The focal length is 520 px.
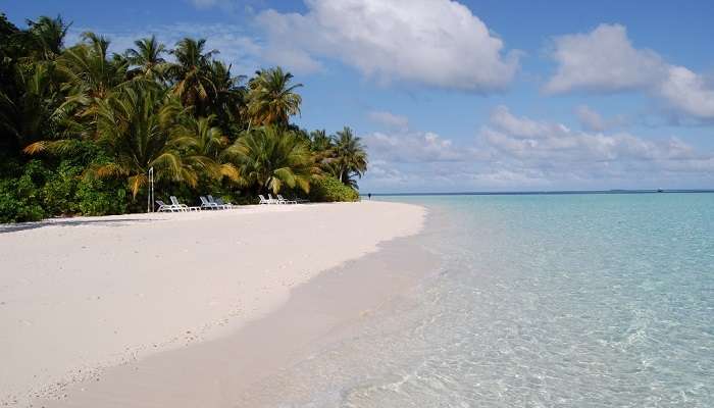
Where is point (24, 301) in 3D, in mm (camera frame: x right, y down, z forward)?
(-3255, 955, 5066)

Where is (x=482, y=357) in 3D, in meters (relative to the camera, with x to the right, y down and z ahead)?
(1.09, 1.33, 4.46)

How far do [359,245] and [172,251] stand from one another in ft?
14.6

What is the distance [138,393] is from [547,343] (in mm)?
3587

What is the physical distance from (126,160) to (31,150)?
342 centimetres

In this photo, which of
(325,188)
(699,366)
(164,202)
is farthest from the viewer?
(325,188)

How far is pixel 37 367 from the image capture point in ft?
11.3

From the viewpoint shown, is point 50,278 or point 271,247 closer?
point 50,278

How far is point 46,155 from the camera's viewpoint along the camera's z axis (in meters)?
20.0

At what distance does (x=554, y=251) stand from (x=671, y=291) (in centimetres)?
465

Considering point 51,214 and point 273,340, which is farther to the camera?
point 51,214

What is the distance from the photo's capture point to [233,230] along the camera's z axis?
1379 centimetres

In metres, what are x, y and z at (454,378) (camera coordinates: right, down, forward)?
(0.74, 1.33, 3.94)

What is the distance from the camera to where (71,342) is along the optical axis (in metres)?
3.97

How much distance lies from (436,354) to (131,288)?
11.8ft

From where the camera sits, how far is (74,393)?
3186mm

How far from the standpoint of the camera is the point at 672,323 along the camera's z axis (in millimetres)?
5668

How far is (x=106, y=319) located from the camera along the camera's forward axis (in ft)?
15.1

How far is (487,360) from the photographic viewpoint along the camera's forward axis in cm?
438

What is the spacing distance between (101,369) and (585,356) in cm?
390

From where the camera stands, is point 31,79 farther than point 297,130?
No

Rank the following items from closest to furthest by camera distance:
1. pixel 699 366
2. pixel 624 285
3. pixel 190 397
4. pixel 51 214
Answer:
1. pixel 190 397
2. pixel 699 366
3. pixel 624 285
4. pixel 51 214

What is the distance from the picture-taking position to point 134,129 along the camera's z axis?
21.6 m
